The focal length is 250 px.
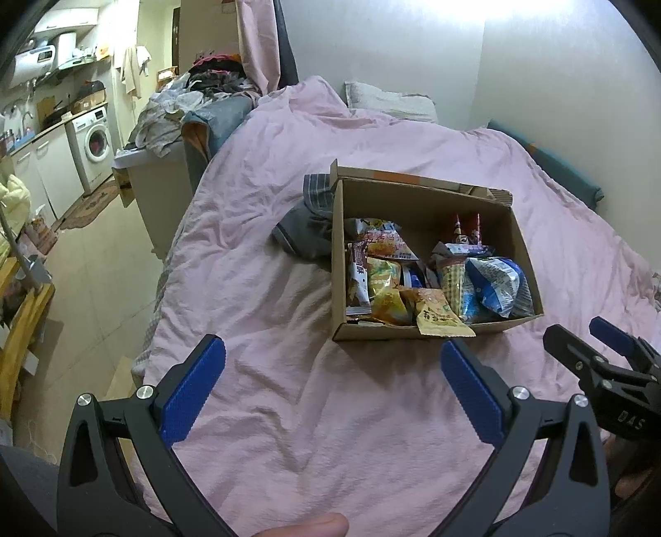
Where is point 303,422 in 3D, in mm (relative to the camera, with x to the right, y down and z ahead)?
(-29, 158, 220)

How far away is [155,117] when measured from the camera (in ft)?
1.83

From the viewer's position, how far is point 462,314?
269 millimetres

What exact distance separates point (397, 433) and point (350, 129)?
100.1 centimetres

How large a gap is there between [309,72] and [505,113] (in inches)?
50.17

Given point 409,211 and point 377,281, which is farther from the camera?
point 409,211

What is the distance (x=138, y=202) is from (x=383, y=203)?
88.7 cm

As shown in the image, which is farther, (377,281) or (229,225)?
(229,225)

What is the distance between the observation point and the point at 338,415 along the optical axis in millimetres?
231

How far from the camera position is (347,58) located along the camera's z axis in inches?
47.43

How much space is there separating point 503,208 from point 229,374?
1.439 feet

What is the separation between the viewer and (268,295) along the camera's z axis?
13.31 inches

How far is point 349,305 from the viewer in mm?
249

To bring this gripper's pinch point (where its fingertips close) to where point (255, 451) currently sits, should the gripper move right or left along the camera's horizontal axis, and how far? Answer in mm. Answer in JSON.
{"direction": "left", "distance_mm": 75}

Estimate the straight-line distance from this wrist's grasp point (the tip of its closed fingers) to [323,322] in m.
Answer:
0.19

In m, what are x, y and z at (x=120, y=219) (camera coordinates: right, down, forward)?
(-1.426, -0.308, 1.250)

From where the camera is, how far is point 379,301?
25.0 cm

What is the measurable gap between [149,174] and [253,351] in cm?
74.1

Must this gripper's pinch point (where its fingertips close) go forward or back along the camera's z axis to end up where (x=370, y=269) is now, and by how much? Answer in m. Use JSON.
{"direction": "forward", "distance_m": 0.139}

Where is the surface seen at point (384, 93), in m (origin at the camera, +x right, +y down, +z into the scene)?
(0.338, -1.099, 1.336)

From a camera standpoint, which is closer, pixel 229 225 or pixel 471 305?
pixel 471 305

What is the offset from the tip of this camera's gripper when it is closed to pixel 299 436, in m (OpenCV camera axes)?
(-0.032, 0.134, 0.078)

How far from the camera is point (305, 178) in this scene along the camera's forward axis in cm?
50.0

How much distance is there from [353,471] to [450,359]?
18.2 cm

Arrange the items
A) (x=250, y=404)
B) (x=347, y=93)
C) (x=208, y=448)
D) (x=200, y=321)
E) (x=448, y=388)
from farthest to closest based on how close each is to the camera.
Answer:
(x=347, y=93)
(x=200, y=321)
(x=448, y=388)
(x=250, y=404)
(x=208, y=448)

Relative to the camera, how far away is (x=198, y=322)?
0.974ft

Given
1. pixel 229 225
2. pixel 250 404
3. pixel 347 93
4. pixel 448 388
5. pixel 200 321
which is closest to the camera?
pixel 250 404
